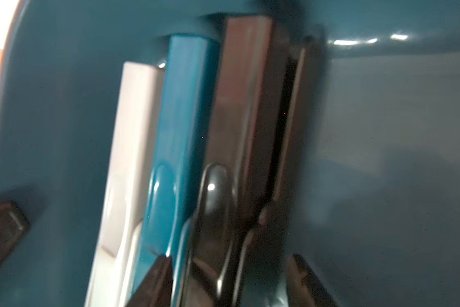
In the left-right direction, how far is the black pliers located at (243,122) from the fingers in centimeters?
0.4 cm to the right
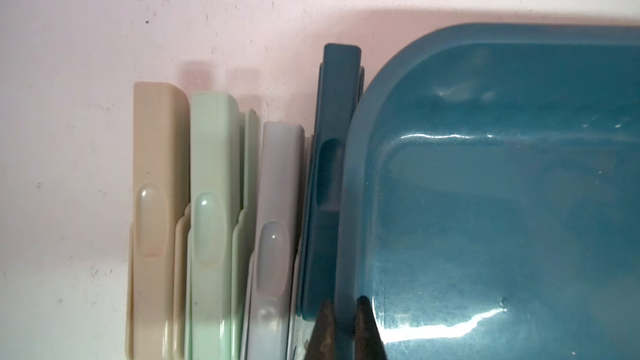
In the left-right direction, how far is the light grey pliers located at (278,193) from the fingers in centimeters?
2.9 cm to the left
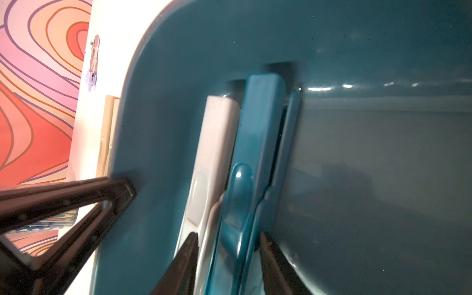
In the left-right direction, how far is the grey pliers located at (219,132) from the fingers in centimeters?
0.7 cm to the left
